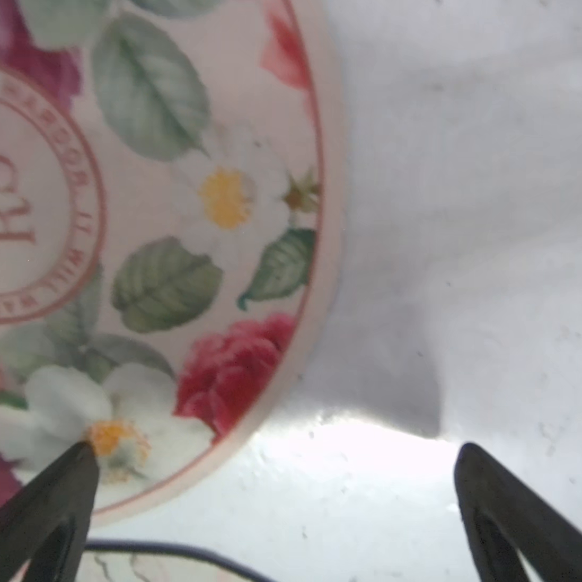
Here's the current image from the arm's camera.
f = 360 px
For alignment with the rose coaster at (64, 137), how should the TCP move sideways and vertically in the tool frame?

1.8 in left; 3.0 in up.

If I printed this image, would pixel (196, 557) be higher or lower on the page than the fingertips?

Lower.

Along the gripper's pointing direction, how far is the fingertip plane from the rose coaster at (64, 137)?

0.7 in.

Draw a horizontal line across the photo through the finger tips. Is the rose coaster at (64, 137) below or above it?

Above.

